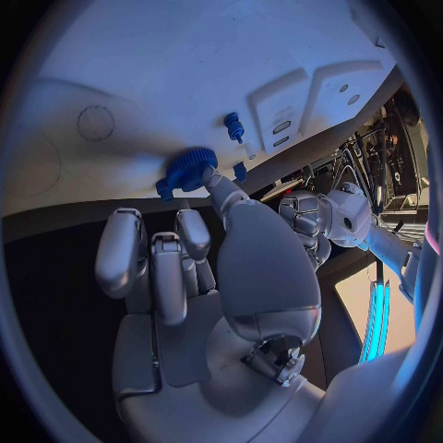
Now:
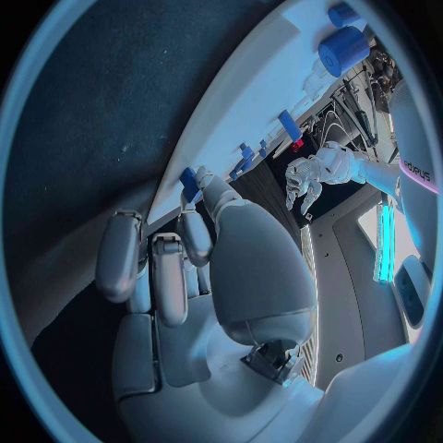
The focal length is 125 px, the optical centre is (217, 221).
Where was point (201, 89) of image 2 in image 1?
out of view
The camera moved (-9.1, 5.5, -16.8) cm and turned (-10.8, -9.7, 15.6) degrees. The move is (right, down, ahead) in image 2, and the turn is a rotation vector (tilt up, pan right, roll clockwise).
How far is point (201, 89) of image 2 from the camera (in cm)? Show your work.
Match in image 1: out of view, so can't triangulate
Depth by eye: about 6.0 cm
